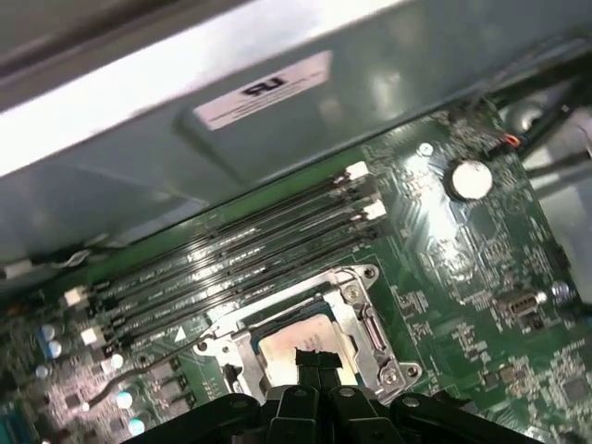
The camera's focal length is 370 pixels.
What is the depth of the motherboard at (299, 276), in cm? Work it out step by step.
Real size ≈ 26.8 cm
Edges: (61, 277), (569, 276)
Size in the image = sqrt((569 - 61)^2 + (277 - 276)^2) = 508 px
Distance = focal length * real size / size in the image = 370 * 26.8 / 508 = 19.5 cm
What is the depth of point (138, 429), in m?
0.183
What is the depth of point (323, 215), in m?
0.188
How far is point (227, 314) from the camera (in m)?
0.190
